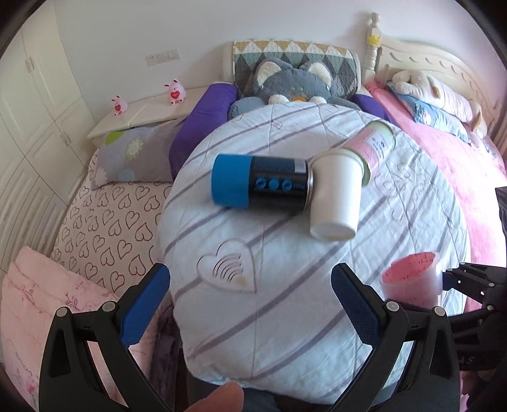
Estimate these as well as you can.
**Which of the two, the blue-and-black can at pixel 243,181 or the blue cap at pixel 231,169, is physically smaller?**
blue cap

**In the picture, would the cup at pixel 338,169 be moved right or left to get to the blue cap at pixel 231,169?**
left

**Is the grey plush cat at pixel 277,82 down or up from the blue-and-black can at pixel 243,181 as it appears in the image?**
up

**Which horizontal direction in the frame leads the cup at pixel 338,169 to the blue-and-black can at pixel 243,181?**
left

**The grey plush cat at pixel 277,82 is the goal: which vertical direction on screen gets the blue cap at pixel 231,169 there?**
up

